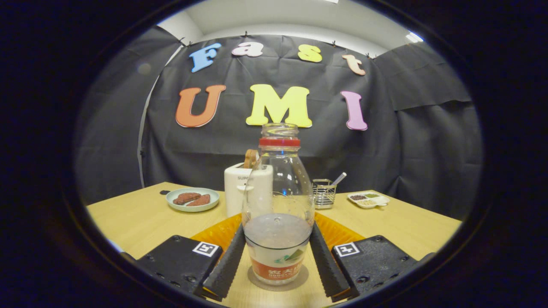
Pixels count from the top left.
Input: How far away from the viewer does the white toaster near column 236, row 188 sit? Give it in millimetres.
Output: 305 millimetres
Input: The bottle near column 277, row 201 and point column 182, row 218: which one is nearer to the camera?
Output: the bottle near column 277, row 201
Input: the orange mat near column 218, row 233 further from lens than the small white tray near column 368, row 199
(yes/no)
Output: no
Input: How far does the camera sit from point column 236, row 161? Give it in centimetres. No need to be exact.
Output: 64 centimetres
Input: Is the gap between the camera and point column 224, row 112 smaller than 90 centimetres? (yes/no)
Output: yes
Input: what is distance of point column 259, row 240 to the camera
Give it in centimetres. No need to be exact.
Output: 9 centimetres
